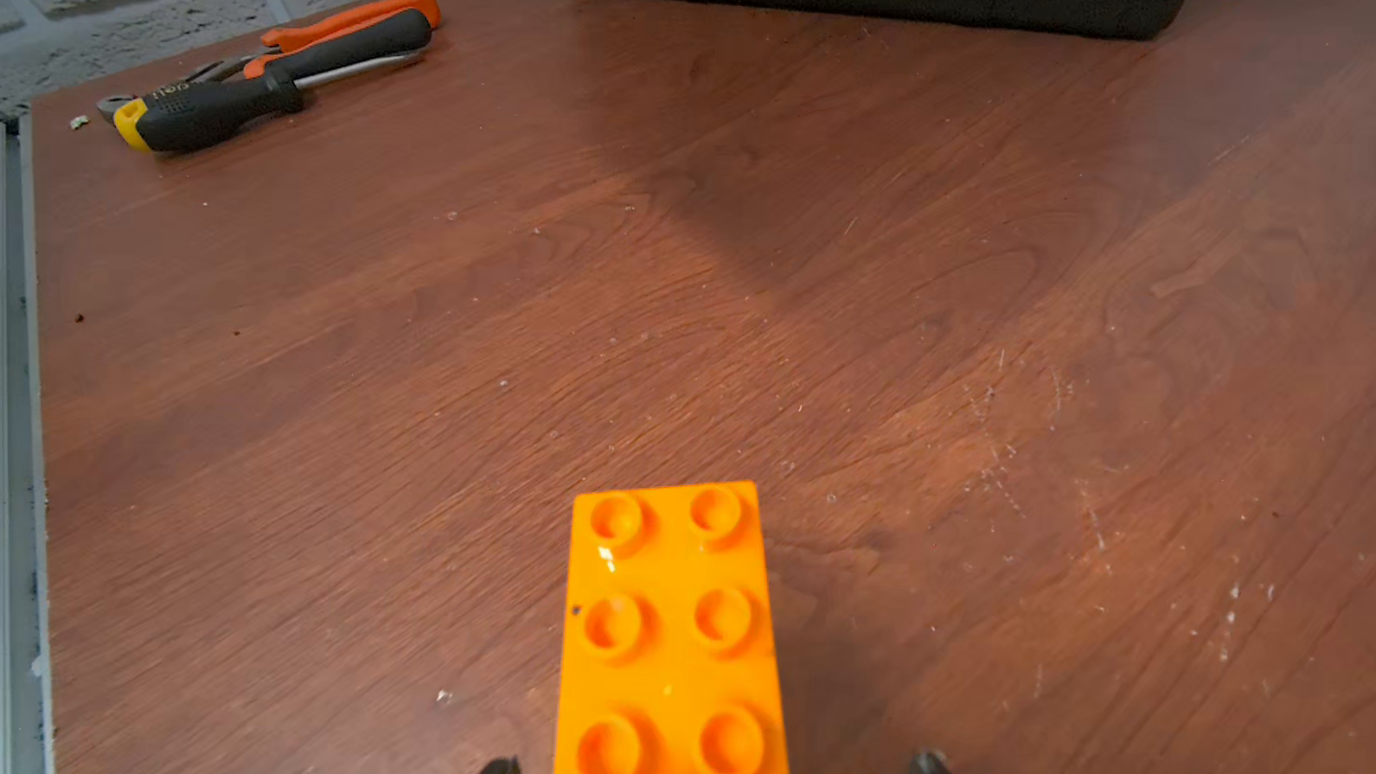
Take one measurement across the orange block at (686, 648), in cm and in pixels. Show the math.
Physical size ≈ 2.9 cm
Edge pixels: (562, 659), (773, 642)
Apparent size = √((773 - 562)² + (659 - 642)²) = 212 px
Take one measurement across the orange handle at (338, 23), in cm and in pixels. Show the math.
Physical size ≈ 10.4 cm
Edge pixels: (261, 37), (437, 7)
Apparent size = √((437 - 261)² + (37 - 7)²) = 179 px
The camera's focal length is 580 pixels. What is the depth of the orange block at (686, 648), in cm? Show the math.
Distance = focal length · physical size / apparent size = 580 · 2.9 / 212 = 7.9 cm
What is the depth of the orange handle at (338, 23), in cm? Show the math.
Distance = focal length · physical size / apparent size = 580 · 10.4 / 179 = 33.7 cm
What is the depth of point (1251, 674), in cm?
13.6
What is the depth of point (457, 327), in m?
0.21
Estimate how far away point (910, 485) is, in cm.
16.8
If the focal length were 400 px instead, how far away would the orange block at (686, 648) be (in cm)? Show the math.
Distance = focal length · physical size / apparent size = 400 · 2.9 / 212 = 5.5 cm
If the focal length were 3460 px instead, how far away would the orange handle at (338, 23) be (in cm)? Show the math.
Distance = focal length · physical size / apparent size = 3460 · 10.4 / 179 = 201.0 cm
